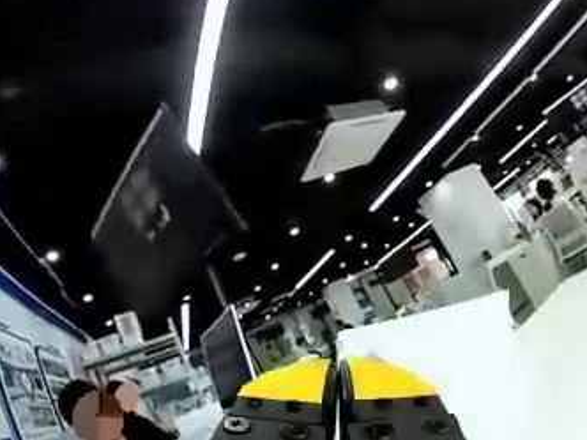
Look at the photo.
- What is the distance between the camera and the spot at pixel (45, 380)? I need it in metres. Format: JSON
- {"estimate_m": 2.61}
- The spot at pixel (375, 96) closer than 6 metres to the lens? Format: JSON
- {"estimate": true}
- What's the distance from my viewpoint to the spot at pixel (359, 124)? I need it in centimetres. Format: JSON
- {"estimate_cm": 333}
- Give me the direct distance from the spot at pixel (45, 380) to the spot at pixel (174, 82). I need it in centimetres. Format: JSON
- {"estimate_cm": 285}
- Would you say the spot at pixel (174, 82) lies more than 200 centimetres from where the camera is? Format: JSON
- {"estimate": true}
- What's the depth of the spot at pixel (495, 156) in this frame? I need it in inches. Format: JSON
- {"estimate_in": 221}
